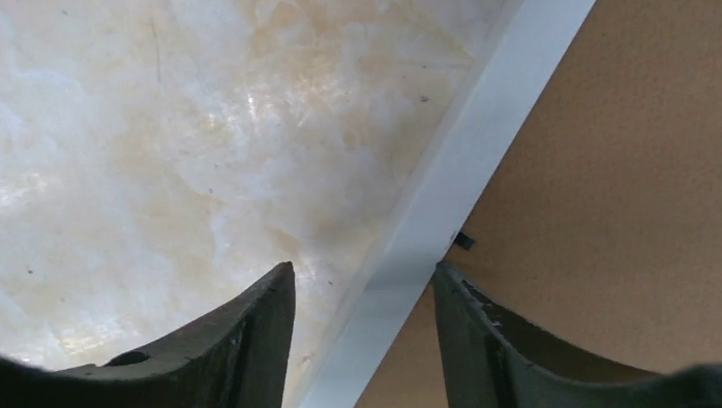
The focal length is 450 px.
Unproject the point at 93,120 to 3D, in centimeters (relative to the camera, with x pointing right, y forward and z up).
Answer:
(-9.3, 15.9, 2.9)

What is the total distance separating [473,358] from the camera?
88mm

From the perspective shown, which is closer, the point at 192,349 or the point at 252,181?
the point at 192,349

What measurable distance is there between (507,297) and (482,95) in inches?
3.08

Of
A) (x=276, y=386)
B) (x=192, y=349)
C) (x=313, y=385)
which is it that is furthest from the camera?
(x=313, y=385)

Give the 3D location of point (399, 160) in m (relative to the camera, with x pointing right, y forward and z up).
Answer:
(0.014, 0.159, 0.015)

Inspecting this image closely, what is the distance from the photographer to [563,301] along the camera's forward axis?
0.171 meters

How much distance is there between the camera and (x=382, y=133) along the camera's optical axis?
156mm

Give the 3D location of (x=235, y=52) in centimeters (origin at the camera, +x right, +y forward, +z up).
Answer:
(-4.2, 15.0, 5.1)

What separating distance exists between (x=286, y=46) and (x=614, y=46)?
0.355 ft

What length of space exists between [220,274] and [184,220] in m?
0.025

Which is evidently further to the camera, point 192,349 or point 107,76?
point 107,76

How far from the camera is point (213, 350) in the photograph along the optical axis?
0.252ft

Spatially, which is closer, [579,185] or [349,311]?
[579,185]

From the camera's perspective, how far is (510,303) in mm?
173

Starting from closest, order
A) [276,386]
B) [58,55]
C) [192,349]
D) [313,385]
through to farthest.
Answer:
[192,349], [276,386], [58,55], [313,385]

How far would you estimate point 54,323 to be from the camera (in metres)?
0.185

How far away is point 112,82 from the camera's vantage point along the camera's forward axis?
0.155 meters

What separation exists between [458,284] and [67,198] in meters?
0.146

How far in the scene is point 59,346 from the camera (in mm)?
188

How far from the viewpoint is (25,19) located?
15.0cm

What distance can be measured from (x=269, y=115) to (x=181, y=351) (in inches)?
3.81

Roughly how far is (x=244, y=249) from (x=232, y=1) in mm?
87
